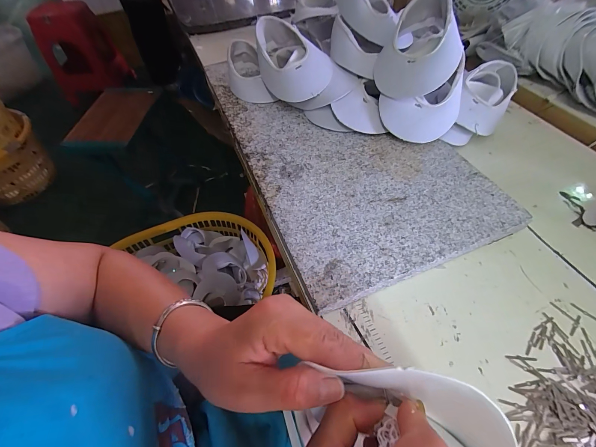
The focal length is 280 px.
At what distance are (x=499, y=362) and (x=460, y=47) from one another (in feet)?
1.34

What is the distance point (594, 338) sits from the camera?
0.28m

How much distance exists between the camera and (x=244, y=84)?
53.0 cm

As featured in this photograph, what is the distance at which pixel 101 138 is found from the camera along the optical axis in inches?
36.25

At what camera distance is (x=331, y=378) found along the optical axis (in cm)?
16.2

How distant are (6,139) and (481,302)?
1856mm

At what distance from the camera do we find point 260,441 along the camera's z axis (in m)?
0.36

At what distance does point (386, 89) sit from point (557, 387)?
0.43m

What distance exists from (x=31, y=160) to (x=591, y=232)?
6.689 feet

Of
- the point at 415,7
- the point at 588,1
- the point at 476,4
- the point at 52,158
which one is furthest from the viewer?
the point at 52,158

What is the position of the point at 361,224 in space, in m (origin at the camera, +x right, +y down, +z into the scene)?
(0.080, 0.001, 0.349)

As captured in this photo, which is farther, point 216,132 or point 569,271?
point 216,132

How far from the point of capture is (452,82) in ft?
1.36

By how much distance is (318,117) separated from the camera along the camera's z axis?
47.8cm

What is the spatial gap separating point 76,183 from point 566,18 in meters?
1.99

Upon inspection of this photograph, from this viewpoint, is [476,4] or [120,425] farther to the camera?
[476,4]

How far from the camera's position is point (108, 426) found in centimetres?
17.1

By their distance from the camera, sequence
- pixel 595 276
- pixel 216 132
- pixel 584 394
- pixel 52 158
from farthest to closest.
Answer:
pixel 52 158 > pixel 216 132 > pixel 595 276 > pixel 584 394

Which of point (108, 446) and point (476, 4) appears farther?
point (476, 4)

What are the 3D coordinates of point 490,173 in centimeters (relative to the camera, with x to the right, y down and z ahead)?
(30.4, -7.9, 43.6)

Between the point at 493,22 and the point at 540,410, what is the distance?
66.8 centimetres

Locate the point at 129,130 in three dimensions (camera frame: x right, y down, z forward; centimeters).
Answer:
(-57.5, -31.8, 94.4)

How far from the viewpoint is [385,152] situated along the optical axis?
42.9 centimetres
